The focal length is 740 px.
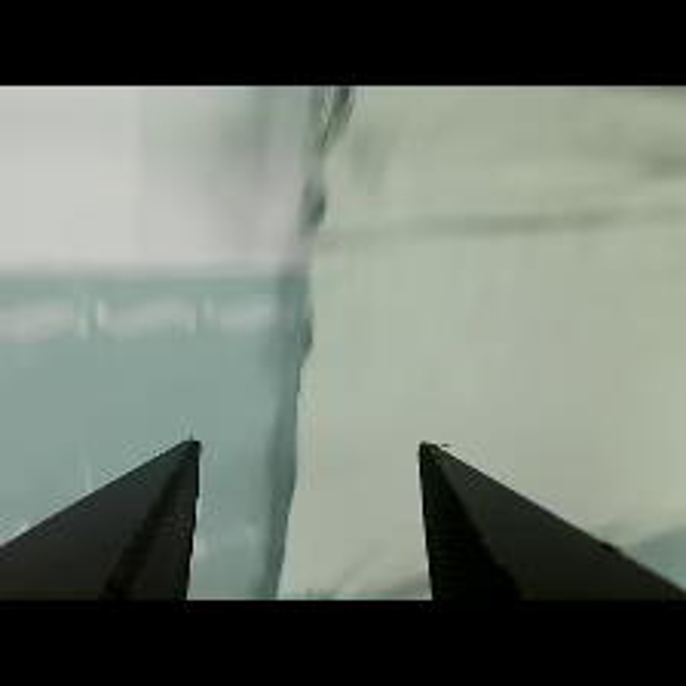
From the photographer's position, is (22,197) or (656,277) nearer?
(22,197)

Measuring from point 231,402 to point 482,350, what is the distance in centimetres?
10.4

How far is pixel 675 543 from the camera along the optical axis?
0.440 metres

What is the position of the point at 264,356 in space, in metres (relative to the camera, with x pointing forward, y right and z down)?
(0.269, -0.020, 0.001)

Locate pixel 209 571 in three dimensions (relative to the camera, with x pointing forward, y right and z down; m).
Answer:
(0.316, -0.047, 0.093)

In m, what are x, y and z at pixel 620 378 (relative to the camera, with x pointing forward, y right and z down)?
(0.340, 0.139, 0.011)

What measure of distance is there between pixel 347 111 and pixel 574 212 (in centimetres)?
10.6

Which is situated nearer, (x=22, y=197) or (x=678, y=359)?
(x=22, y=197)

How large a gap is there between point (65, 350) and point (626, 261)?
0.225 m

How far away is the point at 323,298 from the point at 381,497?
10.7 cm

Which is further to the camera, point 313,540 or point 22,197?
point 313,540

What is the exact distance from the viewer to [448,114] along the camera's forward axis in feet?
0.810

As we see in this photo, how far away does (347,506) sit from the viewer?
32.2 centimetres

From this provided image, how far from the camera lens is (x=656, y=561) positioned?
0.447 m

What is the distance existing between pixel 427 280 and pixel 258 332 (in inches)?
2.59

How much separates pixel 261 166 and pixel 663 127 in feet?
0.520

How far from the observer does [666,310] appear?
33.1cm

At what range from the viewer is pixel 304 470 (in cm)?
30.3

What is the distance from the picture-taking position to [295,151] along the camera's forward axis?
0.770ft

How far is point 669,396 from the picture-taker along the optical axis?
359 mm

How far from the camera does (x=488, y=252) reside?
0.280 metres
